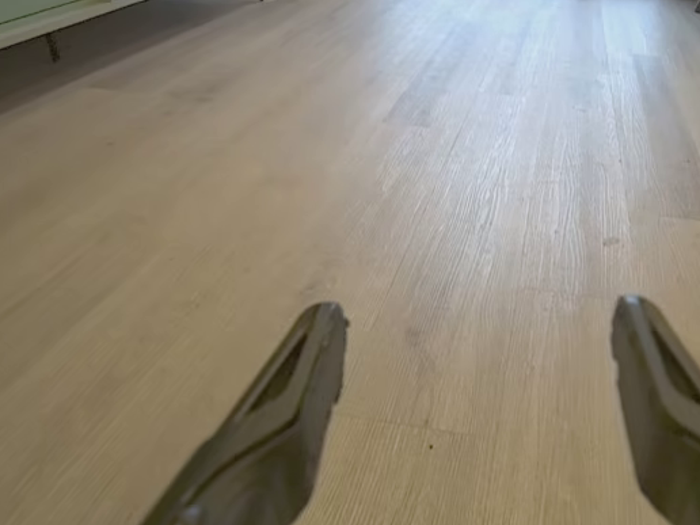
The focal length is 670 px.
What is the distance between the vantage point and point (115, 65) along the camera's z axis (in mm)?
1916

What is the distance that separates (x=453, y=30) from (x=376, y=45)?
0.386m

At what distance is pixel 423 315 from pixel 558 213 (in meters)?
0.388

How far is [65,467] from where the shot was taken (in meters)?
0.748

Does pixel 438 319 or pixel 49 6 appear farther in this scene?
pixel 49 6

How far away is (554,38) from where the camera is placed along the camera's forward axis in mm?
2251

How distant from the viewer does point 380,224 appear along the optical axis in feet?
3.778

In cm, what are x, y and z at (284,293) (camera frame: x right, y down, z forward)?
(-8.8, 4.3, 98.3)

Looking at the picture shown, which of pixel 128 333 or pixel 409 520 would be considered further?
pixel 128 333

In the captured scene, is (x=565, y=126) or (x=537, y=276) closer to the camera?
(x=537, y=276)

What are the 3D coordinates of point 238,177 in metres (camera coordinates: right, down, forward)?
(-0.205, -0.161, 1.311)

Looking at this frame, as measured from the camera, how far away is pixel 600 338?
2.853 ft

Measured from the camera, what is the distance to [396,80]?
1820mm

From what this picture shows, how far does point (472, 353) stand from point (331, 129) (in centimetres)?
80.4

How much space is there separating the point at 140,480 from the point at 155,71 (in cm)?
139.9

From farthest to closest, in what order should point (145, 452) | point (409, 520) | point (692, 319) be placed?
point (692, 319) → point (145, 452) → point (409, 520)

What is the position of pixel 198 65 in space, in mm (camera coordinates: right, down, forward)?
(-407, -540, 1904)

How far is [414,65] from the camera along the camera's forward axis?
1936mm

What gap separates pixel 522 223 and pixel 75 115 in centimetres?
103.7

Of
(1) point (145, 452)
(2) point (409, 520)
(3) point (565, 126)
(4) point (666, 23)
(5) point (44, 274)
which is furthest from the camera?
(4) point (666, 23)

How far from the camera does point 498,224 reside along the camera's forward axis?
1141mm

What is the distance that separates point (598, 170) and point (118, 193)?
91.8 cm

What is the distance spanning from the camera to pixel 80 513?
697mm
